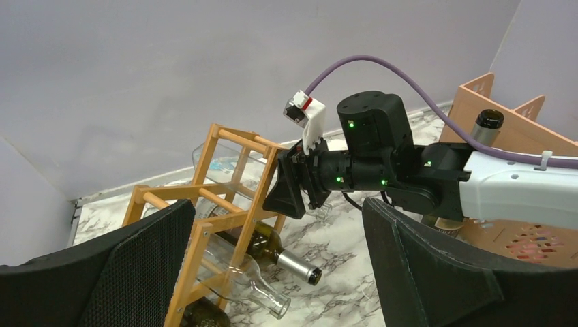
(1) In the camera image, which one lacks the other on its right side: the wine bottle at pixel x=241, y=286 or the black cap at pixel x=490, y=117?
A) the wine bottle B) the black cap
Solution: B
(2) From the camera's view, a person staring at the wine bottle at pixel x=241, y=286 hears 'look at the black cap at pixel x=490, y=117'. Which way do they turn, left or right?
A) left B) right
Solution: B
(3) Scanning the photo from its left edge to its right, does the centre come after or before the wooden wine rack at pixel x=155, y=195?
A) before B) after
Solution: B
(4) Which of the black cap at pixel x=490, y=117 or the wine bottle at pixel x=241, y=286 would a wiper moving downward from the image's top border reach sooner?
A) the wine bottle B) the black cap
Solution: B
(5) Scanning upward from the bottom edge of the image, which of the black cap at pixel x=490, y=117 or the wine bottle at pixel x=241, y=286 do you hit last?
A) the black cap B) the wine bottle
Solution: A
